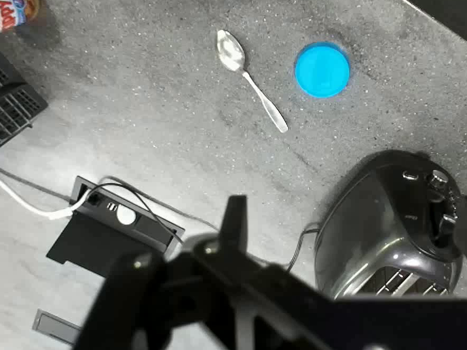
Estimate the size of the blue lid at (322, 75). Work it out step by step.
Physical size ≈ 7.3 cm
Edge pixels: (322, 42), (322, 97)
Apparent size = 97 - 42 = 55 px
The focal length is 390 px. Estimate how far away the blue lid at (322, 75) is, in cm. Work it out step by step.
Depth = focal length * physical size / apparent size = 390 * 7.3 / 55 = 51.8 cm
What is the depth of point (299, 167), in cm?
63.1
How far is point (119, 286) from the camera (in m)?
0.097
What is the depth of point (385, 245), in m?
0.498
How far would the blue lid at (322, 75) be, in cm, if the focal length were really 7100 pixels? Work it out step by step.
Depth = focal length * physical size / apparent size = 7100 * 7.3 / 55 = 942.4 cm
